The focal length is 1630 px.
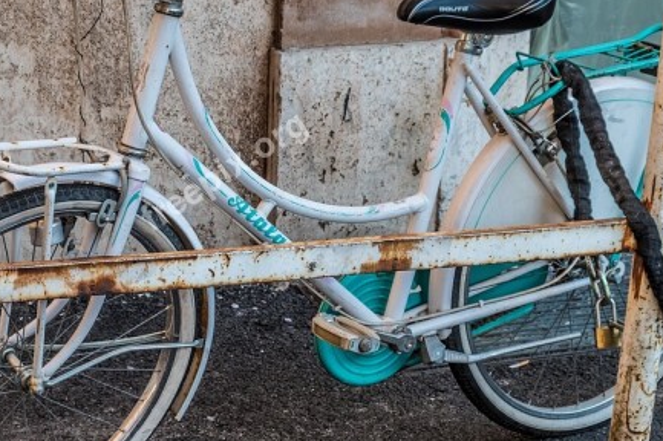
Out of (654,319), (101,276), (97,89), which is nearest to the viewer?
(101,276)

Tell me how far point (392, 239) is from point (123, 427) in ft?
2.70

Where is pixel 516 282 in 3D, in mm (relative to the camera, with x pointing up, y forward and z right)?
(-158, 4190, 473)

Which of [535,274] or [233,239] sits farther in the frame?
[233,239]

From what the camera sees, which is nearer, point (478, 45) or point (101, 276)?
point (101, 276)

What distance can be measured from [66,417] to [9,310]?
2.40 feet

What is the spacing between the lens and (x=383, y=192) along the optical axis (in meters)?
5.39

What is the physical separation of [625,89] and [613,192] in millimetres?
403

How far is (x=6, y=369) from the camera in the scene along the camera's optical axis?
367cm

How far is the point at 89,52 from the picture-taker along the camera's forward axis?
494cm

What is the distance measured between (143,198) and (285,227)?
183cm

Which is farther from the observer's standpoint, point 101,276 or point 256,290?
point 256,290

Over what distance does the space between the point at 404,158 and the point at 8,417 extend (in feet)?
5.73

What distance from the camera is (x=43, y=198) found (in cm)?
341

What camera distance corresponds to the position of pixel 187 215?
5224 millimetres

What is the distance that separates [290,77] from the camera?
5134 millimetres

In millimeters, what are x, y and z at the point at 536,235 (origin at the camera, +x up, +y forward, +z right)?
(-32, 3658, 457)

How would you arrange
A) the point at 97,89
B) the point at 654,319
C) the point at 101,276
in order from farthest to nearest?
the point at 97,89 > the point at 654,319 > the point at 101,276

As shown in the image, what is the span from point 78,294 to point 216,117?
78.4 inches

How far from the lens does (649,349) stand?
12.7 feet

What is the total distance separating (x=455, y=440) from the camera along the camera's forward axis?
171 inches

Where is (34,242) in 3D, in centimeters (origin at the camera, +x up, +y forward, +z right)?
(-5, 351, -64)

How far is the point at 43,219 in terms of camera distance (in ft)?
11.3
